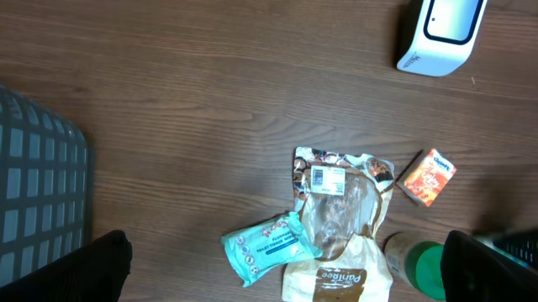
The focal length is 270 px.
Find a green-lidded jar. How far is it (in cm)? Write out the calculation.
Position in the image: (414, 252)
Opposite edges: (409, 283), (431, 240)
Size in pixels = sqrt((431 - 409)**2 + (283 - 240)**2) = 48 px
Physical size ~ 6.1 cm
Depth = focal length * physical size / size in pixels = 270 * 6.1 / 48 = 34.3 cm
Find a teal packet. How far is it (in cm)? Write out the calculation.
Position in the image: (266, 246)
Opposite edges: (230, 263), (305, 232)
Size in pixels = sqrt((305 - 230)**2 + (263 - 232)**2) = 81 px
Physical size ~ 11.4 cm
Depth = focal length * physical size / size in pixels = 270 * 11.4 / 81 = 38.0 cm
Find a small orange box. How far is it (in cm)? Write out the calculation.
Position in the image: (423, 181)
Opposite edges: (410, 197), (444, 158)
Size in pixels = sqrt((444 - 410)**2 + (197 - 158)**2) = 52 px
Physical size ~ 7.7 cm
Depth = focal length * physical size / size in pixels = 270 * 7.7 / 52 = 40.0 cm
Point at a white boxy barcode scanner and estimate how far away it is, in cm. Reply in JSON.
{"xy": [440, 25], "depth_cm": 38.3}
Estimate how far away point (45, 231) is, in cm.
28.7
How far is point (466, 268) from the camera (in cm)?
8.0
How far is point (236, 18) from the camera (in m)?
0.439
